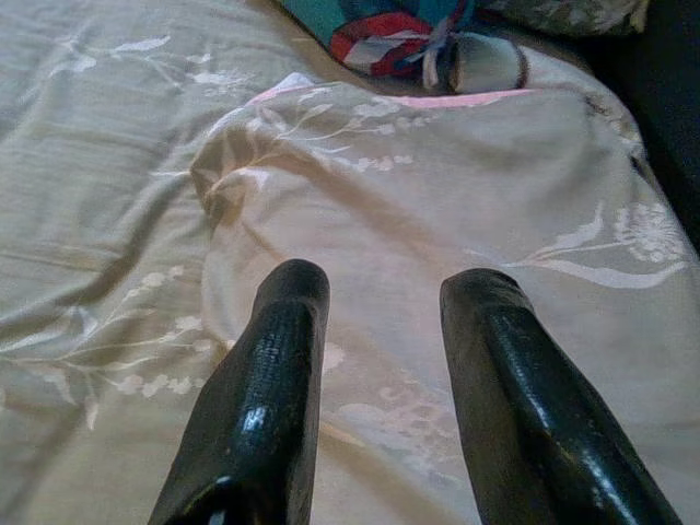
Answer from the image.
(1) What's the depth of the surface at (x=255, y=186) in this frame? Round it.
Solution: That's 33 cm.
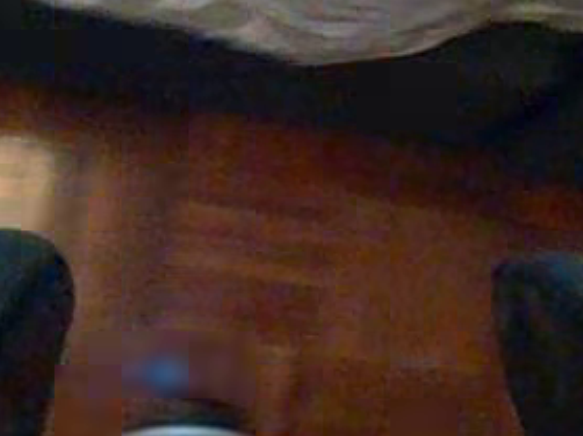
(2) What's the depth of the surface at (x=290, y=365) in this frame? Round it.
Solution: That's 66 cm.
